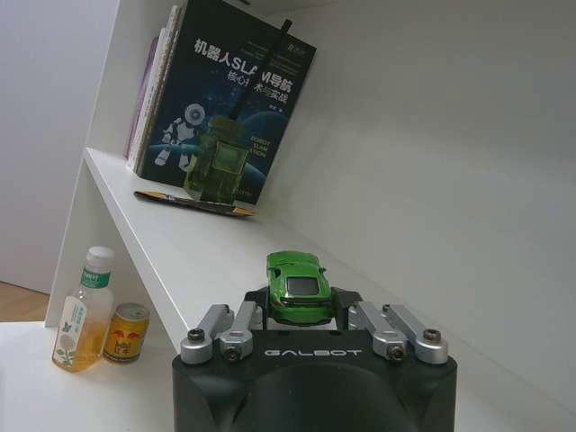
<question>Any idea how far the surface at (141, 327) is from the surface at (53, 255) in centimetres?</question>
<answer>Roughly 164.1 cm</answer>
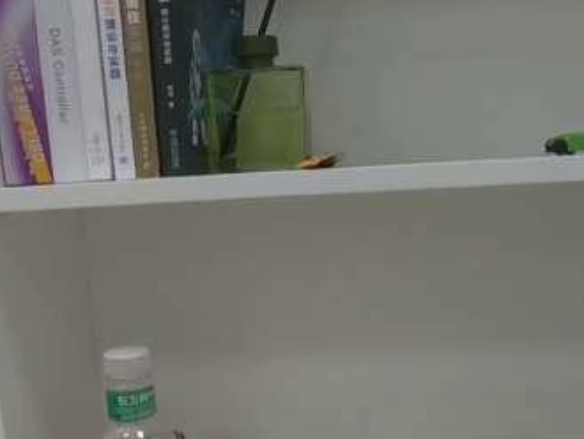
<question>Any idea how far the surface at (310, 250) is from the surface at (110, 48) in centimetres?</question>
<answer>Roughly 30.5 cm</answer>
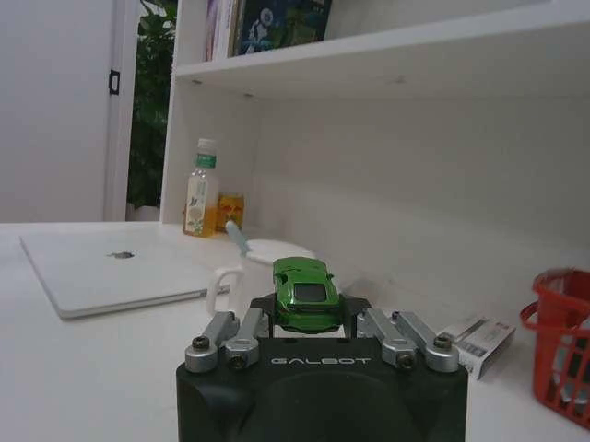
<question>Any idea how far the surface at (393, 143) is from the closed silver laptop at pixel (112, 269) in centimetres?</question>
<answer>Roughly 50.3 cm</answer>
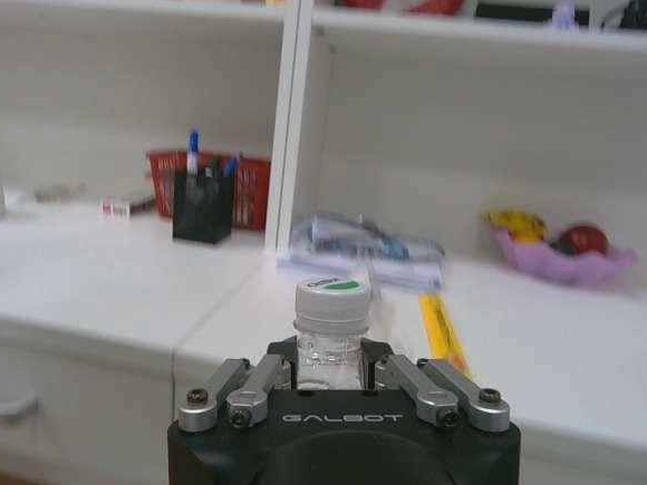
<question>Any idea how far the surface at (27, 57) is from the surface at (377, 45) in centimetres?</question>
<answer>Roughly 76.2 cm</answer>
